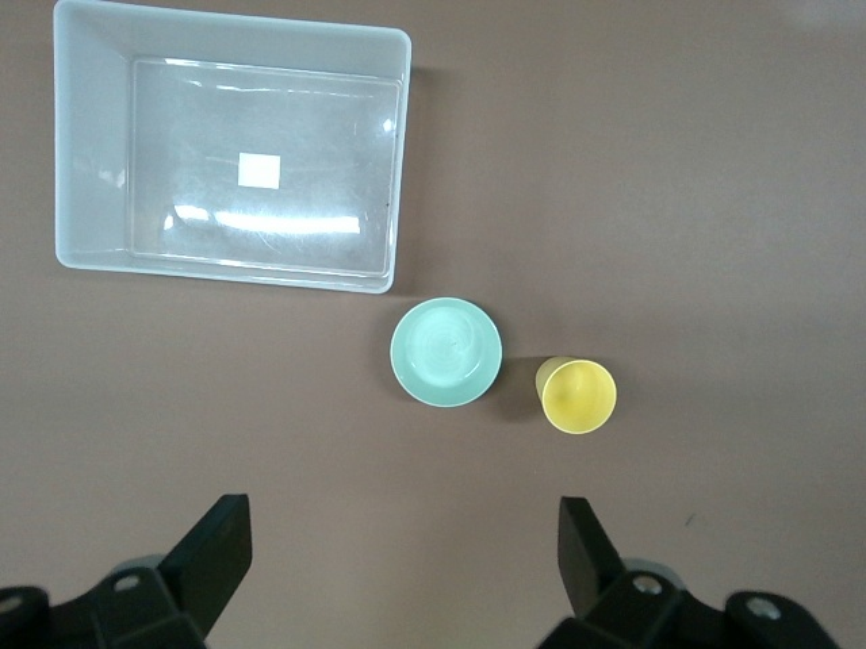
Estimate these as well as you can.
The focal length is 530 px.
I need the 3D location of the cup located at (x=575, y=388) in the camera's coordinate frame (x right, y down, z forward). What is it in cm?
(14.7, 6.2, 55.7)
